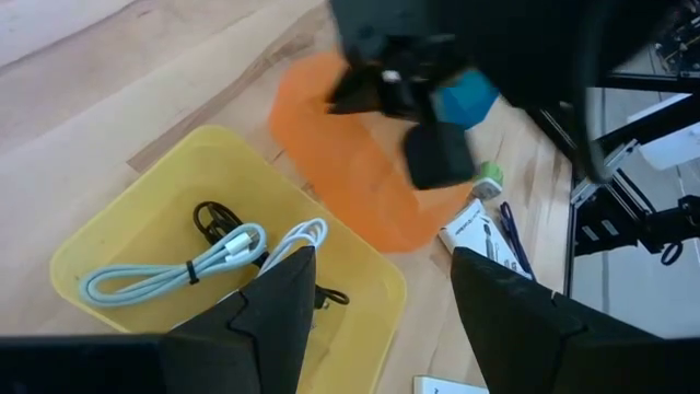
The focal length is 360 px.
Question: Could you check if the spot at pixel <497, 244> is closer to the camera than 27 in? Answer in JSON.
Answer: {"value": true}

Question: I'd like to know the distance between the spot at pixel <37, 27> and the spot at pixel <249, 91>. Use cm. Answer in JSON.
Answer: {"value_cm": 15.5}

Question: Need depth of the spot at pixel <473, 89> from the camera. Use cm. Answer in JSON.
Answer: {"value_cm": 48.2}

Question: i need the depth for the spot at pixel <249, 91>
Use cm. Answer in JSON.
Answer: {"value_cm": 33.6}

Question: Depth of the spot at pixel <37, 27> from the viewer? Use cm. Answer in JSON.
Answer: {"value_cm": 25.3}

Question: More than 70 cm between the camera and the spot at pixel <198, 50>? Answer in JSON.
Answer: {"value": false}

